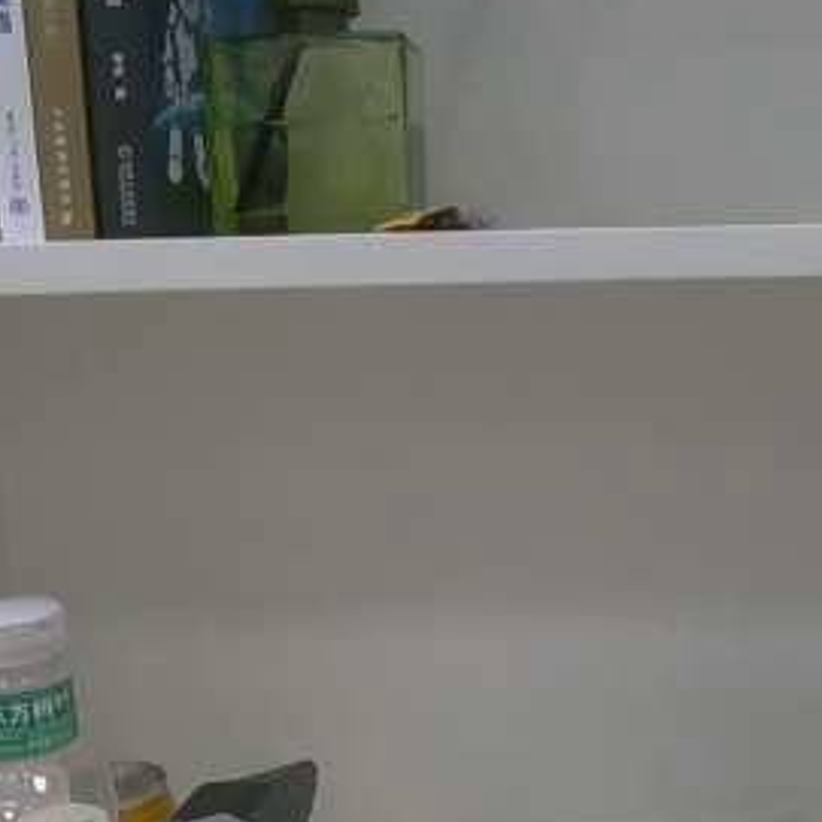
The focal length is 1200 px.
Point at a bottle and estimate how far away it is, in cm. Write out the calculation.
Location: (310, 101)
Opposite edges: (210, 100), (417, 100)
Apparent size = 417 - 210 = 207 px
Physical size: about 9.0 cm
Depth = focal length * physical size / apparent size = 1200 * 9.0 / 207 = 52.2 cm
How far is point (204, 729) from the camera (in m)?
0.703
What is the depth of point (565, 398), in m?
0.666
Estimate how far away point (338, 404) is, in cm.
66.7
